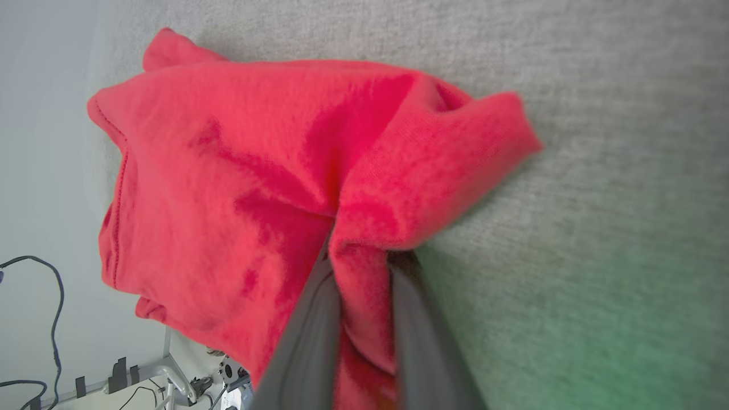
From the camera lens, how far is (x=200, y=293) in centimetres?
12.0

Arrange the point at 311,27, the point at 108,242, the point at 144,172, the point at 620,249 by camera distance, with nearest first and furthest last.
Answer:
the point at 620,249
the point at 311,27
the point at 144,172
the point at 108,242

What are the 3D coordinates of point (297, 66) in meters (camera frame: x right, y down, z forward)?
(-0.021, -0.044, 0.091)

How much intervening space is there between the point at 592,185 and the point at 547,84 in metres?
0.027

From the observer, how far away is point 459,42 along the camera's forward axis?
0.081 meters

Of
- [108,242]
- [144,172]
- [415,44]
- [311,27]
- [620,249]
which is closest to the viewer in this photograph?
[620,249]

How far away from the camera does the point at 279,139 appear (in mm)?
92

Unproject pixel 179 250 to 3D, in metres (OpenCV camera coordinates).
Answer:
(-0.081, 0.021, 0.122)

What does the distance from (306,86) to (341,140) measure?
0.064 ft

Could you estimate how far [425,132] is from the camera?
0.065m

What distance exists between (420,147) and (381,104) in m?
0.023

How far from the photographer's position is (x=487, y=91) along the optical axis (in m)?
0.077

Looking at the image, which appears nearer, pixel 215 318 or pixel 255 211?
pixel 255 211

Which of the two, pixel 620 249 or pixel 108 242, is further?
pixel 108 242

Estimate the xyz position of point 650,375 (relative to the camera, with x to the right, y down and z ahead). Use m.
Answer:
(0.069, 0.042, 0.063)

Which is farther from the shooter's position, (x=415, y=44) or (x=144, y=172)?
(x=144, y=172)

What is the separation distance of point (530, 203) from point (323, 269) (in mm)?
59

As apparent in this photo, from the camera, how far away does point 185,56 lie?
0.133 meters

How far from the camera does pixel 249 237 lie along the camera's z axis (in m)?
0.102

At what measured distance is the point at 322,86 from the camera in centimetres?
8.4

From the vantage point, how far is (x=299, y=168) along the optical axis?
92 millimetres

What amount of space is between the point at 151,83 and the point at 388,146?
4.47 inches

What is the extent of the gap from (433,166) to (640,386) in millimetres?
74
